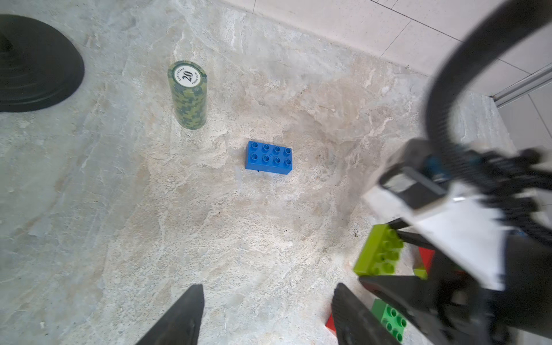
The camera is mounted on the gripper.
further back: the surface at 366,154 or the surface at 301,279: The surface at 366,154.
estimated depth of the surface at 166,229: 211 millimeters.
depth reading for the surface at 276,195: 263 millimeters.
